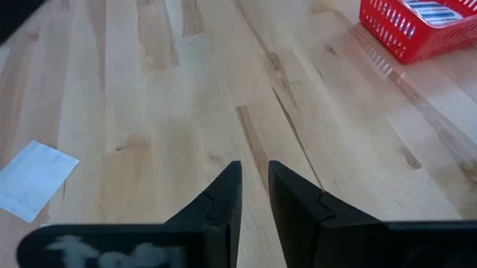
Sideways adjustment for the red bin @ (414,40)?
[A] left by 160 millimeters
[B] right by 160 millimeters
[B]
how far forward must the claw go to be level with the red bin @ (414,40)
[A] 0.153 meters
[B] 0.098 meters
[A]
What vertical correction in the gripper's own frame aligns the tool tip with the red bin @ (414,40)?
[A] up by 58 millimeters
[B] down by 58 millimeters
[A]
